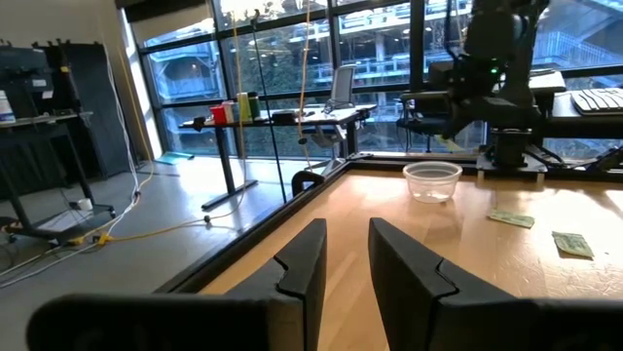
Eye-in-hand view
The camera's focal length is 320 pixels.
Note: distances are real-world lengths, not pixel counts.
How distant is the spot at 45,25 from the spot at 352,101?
338 cm or so.
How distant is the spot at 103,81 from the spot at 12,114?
179 cm or so.
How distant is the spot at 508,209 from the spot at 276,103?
336 cm or so.
